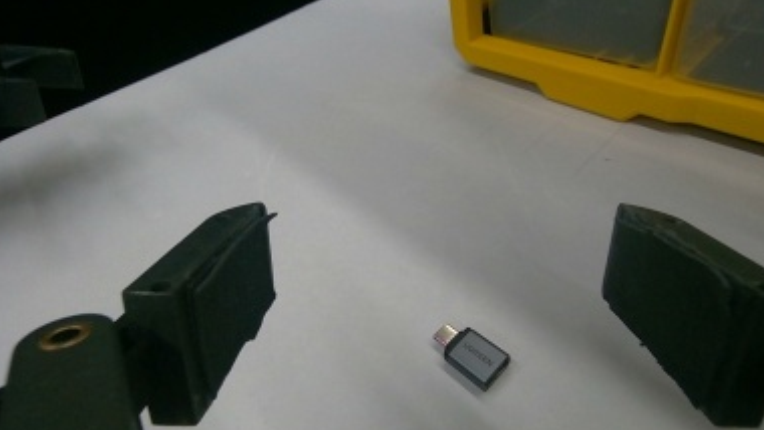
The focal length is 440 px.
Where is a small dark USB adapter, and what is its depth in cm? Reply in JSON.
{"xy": [473, 354], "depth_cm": 15.1}
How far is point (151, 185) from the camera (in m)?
0.275
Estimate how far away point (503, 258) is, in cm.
18.7
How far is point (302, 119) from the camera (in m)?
0.304
